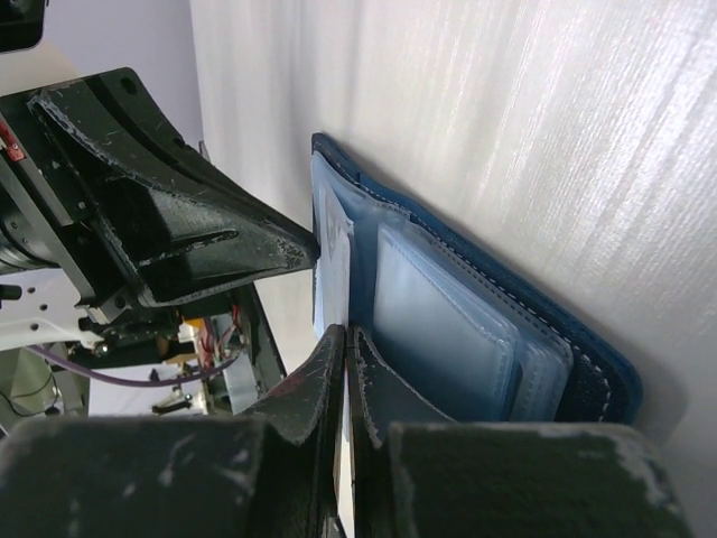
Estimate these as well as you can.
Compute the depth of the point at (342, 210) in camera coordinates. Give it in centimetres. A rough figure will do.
14 centimetres

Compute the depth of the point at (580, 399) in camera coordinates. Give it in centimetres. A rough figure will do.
7 centimetres

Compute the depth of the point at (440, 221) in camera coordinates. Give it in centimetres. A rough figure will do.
11 centimetres

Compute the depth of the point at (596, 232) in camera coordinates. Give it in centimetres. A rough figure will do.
7 centimetres

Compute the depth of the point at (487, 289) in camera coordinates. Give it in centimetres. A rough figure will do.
9 centimetres

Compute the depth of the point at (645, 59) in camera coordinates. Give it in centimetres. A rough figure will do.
6 centimetres

